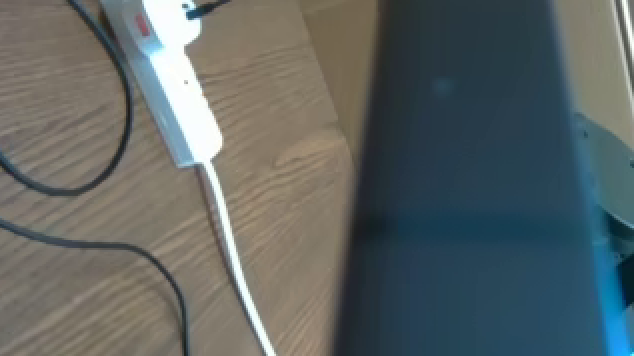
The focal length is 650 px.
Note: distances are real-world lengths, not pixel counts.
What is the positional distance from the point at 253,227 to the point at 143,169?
166mm

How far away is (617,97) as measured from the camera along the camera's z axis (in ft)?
2.922

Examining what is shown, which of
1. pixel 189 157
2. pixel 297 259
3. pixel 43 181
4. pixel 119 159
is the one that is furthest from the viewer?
pixel 297 259

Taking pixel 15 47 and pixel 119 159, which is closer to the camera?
pixel 15 47

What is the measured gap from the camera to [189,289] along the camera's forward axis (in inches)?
23.46

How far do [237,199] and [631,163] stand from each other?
50.8cm

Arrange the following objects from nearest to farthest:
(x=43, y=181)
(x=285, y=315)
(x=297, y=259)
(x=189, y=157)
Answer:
(x=43, y=181) < (x=189, y=157) < (x=285, y=315) < (x=297, y=259)

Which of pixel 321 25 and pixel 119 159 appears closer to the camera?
pixel 119 159

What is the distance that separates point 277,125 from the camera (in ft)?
2.753

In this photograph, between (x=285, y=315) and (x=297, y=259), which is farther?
(x=297, y=259)

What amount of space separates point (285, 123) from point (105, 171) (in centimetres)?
34.6

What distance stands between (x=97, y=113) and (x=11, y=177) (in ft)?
0.360

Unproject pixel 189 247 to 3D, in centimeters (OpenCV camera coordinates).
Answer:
(-11.5, 6.5, 61.3)

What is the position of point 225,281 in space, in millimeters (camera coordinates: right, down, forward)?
(-88, 102, 646)

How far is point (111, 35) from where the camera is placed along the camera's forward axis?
23.43 inches

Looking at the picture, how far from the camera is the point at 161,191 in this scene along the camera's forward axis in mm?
600

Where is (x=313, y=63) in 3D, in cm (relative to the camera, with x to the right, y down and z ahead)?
(-0.2, -16.8, 99.7)

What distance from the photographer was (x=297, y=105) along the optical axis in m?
0.905

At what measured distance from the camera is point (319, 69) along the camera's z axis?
101.6 centimetres

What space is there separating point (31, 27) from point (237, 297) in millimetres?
298

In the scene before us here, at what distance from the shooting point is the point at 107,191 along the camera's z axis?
539 millimetres

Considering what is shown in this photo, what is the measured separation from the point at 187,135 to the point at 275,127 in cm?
22.7

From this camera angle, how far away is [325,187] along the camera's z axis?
0.918 meters
